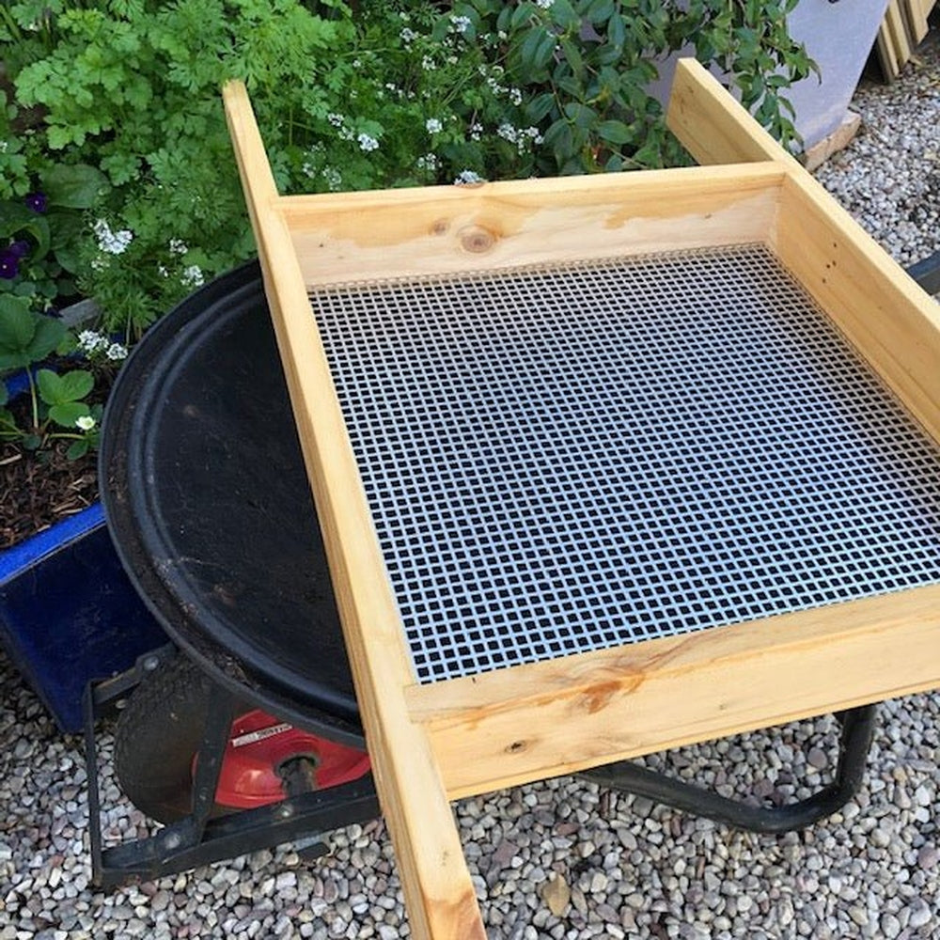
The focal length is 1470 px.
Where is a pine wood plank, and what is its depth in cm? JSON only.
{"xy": [526, 223], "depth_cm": 171.3}
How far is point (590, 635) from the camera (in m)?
1.360
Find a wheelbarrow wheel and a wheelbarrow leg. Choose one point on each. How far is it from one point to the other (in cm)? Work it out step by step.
Wheelbarrow wheel: pixel (244, 751), depth ≈ 188.6 cm
Wheelbarrow leg: pixel (747, 812), depth ≈ 187.1 cm
Offset across the image ≈ 64.6 cm
Depth offset = 188.6 - 187.1 = 1.5 cm
Total distance = √(offset across the image² + depth offset²) = √(64.6² + 1.5²) = 64.6 cm
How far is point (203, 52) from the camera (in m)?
1.876
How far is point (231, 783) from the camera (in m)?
1.911
